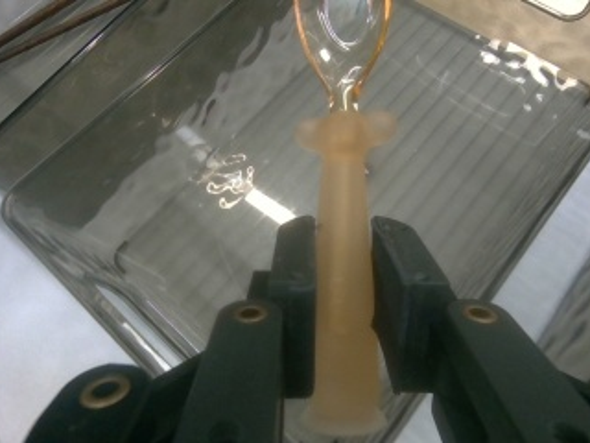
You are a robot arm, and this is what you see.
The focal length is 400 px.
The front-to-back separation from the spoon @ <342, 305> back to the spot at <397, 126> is 14.9 centimeters.
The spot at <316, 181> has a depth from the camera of 22.2 centimeters.
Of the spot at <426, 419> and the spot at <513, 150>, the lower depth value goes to the spot at <426, 419>.
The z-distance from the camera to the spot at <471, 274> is 19.7 centimeters.
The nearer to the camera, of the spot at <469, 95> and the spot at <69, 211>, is the spot at <69, 211>.
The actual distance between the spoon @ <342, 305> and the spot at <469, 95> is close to 20.2 centimeters.
